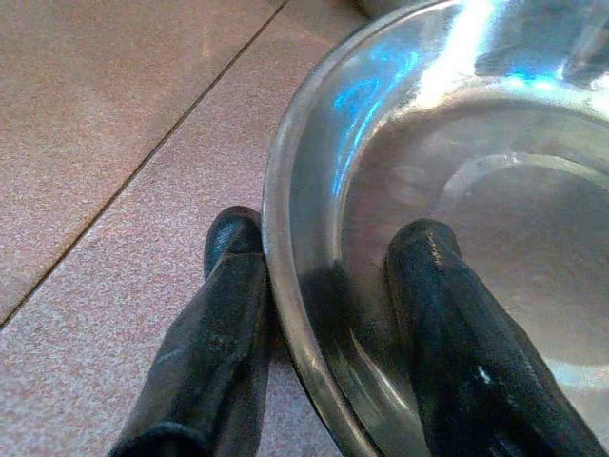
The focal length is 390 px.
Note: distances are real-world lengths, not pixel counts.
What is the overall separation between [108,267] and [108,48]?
0.339 ft

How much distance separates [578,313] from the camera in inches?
4.06

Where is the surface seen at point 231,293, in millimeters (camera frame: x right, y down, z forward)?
(-13, 12, 68)

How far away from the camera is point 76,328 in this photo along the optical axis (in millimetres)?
96

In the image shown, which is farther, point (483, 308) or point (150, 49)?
point (150, 49)

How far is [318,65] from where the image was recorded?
10.4 centimetres

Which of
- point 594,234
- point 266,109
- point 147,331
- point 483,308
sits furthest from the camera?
point 266,109

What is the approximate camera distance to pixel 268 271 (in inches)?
2.98

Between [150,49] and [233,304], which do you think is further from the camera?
[150,49]

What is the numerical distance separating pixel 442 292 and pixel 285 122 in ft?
0.177

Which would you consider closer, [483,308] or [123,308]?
[483,308]

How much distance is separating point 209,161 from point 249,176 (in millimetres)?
16

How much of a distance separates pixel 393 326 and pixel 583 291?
5.8 centimetres

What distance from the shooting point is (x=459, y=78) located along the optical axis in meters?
0.136

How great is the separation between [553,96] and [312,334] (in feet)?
0.444

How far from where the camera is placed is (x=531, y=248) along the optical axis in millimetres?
114

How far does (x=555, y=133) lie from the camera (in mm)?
138

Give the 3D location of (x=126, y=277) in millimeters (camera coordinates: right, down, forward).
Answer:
(-50, 14, 105)

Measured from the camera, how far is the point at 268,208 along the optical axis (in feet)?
0.271

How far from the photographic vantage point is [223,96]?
0.502 feet

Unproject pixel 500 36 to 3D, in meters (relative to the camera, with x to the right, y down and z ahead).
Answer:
(0.067, -0.066, 0.132)

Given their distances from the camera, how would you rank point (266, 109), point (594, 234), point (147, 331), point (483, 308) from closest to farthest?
point (483, 308)
point (147, 331)
point (594, 234)
point (266, 109)

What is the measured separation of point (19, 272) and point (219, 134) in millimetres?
75
